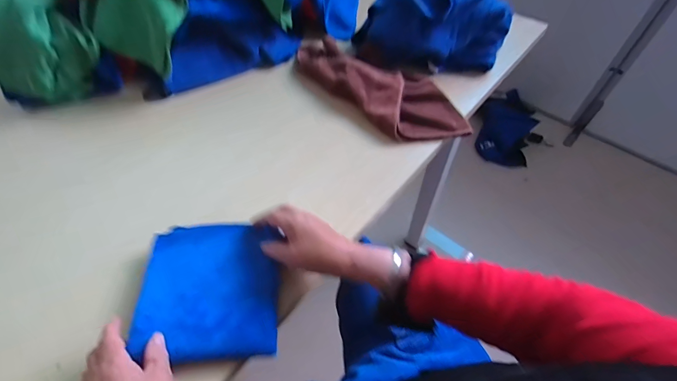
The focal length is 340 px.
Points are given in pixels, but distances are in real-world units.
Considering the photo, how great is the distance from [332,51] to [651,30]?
61.34 inches

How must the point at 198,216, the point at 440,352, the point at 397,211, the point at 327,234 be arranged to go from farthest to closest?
the point at 397,211
the point at 198,216
the point at 440,352
the point at 327,234

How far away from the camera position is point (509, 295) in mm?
316

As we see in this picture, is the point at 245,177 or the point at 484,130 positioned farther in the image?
the point at 484,130

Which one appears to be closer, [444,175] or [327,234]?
[327,234]

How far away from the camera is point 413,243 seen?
1.326 metres

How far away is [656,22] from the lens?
4.654 feet

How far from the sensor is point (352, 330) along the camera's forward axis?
0.605 metres

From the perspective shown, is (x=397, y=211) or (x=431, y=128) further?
(x=397, y=211)

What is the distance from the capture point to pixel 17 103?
0.684m

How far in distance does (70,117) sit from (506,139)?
64.33 inches

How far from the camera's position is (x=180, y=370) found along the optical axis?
0.364 m

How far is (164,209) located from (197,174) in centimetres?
10.3

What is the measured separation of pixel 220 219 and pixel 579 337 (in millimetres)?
697

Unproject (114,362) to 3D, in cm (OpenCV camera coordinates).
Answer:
(-21.1, 16.2, 31.2)

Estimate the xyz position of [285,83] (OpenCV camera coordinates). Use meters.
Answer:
(-0.117, -0.235, 0.750)

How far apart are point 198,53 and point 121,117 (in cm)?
21.5

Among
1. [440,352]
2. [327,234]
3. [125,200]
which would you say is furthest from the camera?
[125,200]

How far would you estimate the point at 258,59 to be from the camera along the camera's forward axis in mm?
731

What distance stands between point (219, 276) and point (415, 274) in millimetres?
236

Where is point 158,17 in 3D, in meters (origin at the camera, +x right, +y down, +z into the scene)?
(-0.320, -0.306, 0.602)

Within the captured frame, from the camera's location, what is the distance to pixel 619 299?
0.910ft

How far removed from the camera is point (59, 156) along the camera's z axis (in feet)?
2.173
